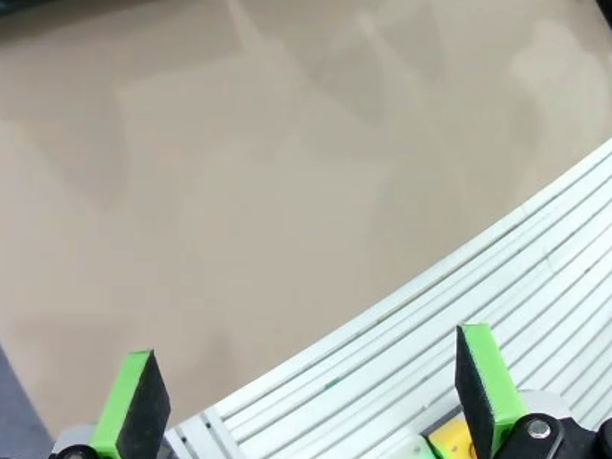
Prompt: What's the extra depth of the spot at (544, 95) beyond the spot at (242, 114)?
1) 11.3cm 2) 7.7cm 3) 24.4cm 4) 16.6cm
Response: 1) 11.3cm

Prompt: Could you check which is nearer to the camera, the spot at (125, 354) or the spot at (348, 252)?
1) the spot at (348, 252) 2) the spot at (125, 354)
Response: 2) the spot at (125, 354)

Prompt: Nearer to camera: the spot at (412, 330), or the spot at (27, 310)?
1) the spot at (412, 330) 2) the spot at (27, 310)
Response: 2) the spot at (27, 310)

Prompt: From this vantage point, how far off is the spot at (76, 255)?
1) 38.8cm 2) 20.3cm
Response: 1) 38.8cm

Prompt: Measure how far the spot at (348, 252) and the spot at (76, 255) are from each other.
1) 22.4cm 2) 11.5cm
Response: 1) 22.4cm

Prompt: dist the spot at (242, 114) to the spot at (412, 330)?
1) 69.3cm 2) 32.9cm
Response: 2) 32.9cm

